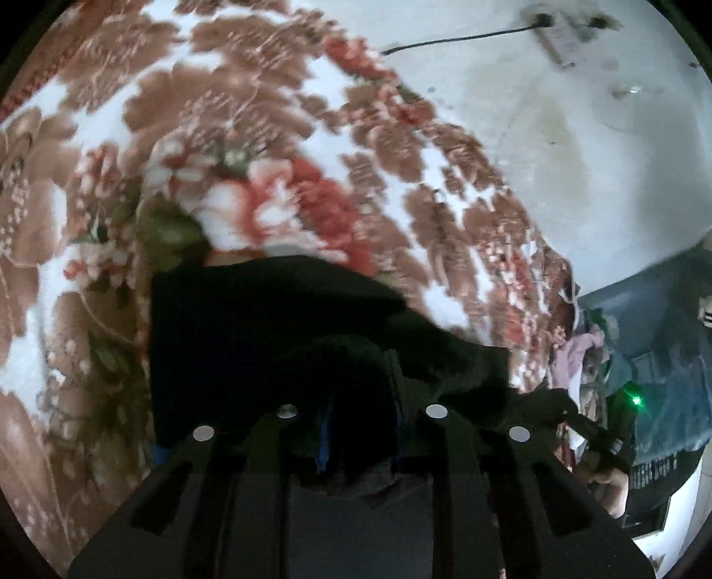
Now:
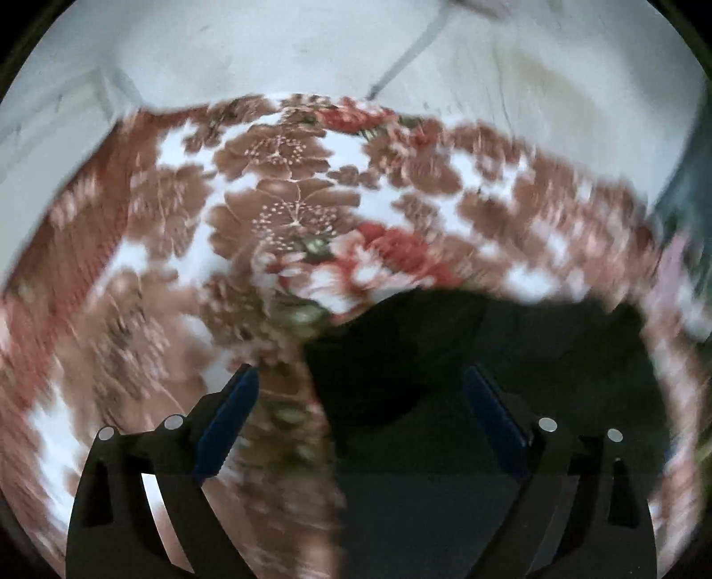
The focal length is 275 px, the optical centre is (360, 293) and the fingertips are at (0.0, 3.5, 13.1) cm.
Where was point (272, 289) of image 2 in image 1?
[156, 186]
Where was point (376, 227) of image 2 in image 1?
[312, 170]
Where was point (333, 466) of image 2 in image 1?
[147, 445]
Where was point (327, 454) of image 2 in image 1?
[144, 428]
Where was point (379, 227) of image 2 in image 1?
[316, 171]
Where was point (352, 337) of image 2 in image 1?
[216, 291]
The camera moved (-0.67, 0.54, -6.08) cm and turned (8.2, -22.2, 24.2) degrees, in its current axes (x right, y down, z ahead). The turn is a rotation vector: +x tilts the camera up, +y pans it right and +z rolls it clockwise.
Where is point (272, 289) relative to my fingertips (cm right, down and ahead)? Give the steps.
In image 1: (156, 186)
Lens distortion: too large to triangulate
Estimated depth ~ 25.8 cm
Right of the camera ~ -8.6 cm
Down from the camera ~ -0.4 cm
Offset = (right, down, depth) - fingertips = (-8.6, -0.4, 25.8) - (0.0, 3.5, 13.1) = (-8.6, -3.9, 12.7) cm
Between the fingers? no
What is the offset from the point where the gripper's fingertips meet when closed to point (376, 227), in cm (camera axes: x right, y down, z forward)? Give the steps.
In image 1: (312, 170)
Lens distortion: small
Without the rotation = (312, 170) rotated by (-8.2, 22.2, -24.2) degrees = (381, 223)
Disparity in x = 381 - 376 = 5 px, too small to triangulate
Estimated depth ~ 33.6 cm
Right of the camera ~ 1.9 cm
Down from the camera ~ -8.3 cm
Offset = (right, down, depth) - fingertips = (1.9, -8.3, 33.6) - (0.0, 3.5, 13.1) = (1.9, -11.8, 20.5) cm
Between the fingers? no
